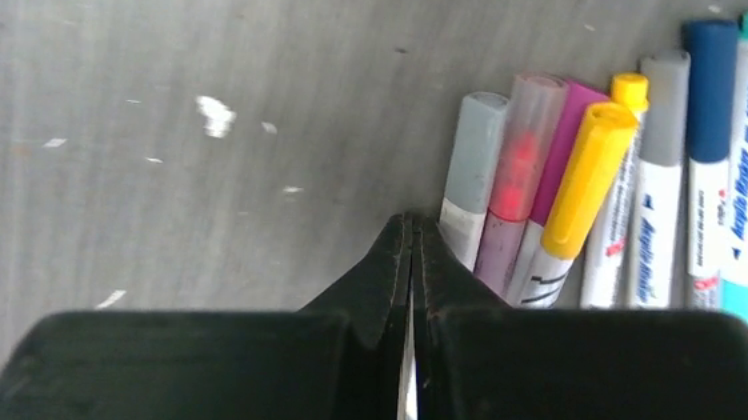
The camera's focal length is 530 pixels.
The real-world width of the blue cap at pixel 710,39 is close to one centimetre.
The actual distance between the purple cap at pixel 582,98 and the blue cap at pixel 710,39 is close to four centimetres.
